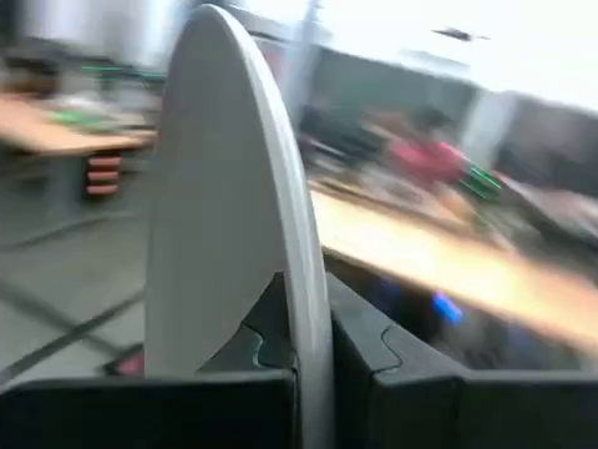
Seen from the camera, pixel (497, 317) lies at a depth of 1.4 meters.
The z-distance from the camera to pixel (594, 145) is 2.2 meters.
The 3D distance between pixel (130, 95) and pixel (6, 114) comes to 1.1 meters.
